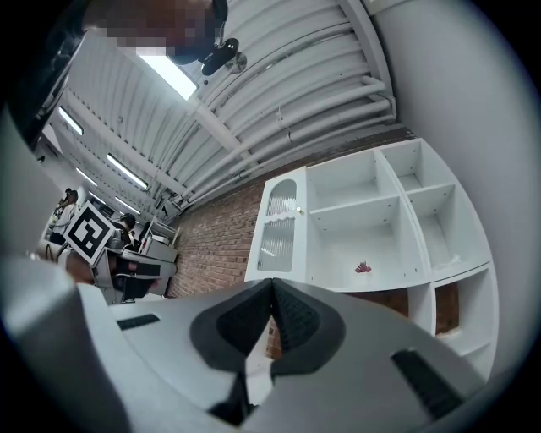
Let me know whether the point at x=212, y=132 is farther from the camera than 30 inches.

yes

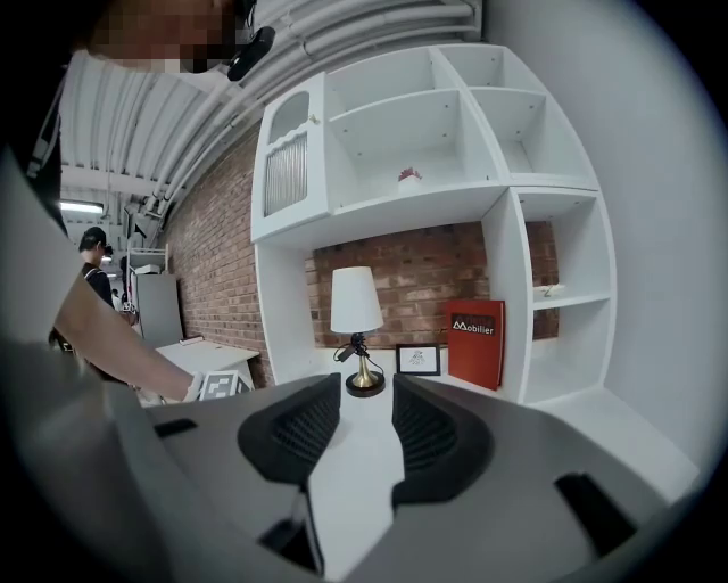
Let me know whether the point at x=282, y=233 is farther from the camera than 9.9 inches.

yes

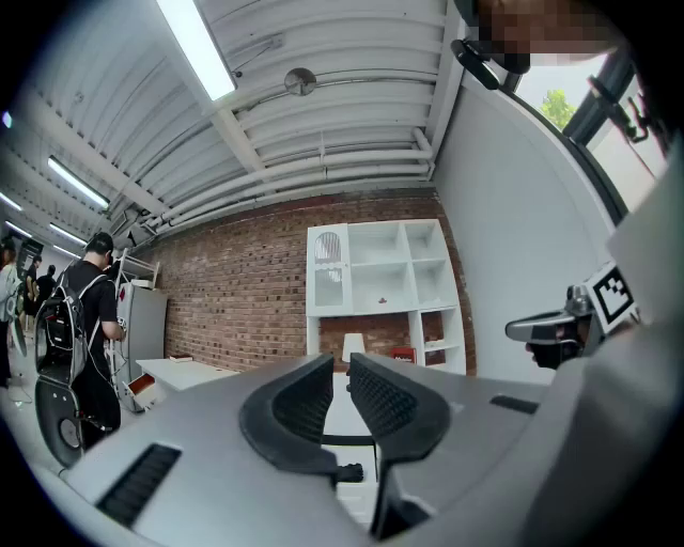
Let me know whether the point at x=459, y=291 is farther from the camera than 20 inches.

yes

